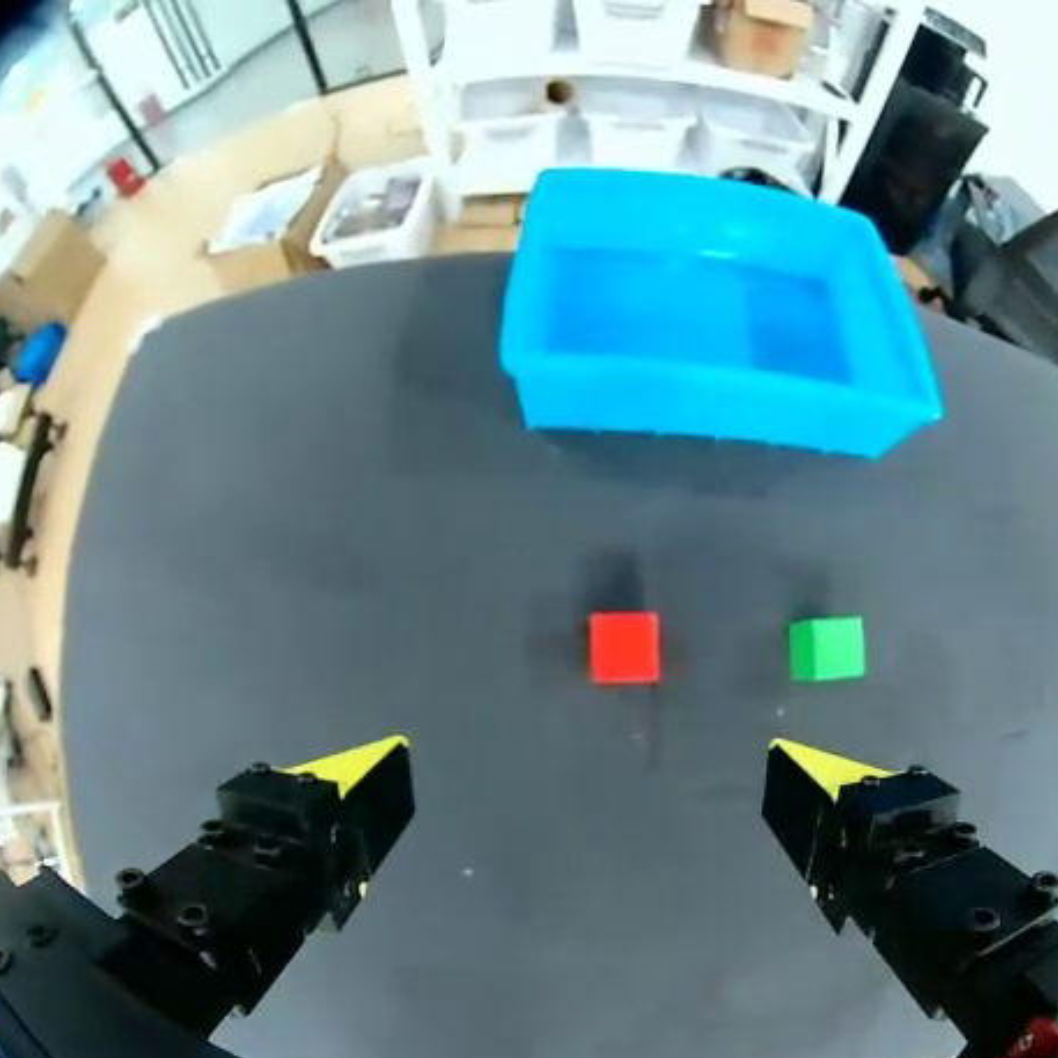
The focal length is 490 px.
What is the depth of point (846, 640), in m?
0.219
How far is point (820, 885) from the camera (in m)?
0.065
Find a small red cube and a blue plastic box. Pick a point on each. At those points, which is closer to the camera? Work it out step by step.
Small red cube: at (621, 637), depth ≈ 21.7 cm
Blue plastic box: at (677, 302), depth ≈ 28.8 cm
Depths: 21.7 < 28.8
Closer to the camera: small red cube
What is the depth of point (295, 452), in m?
0.259
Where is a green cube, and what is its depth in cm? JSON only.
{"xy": [827, 647], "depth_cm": 21.8}
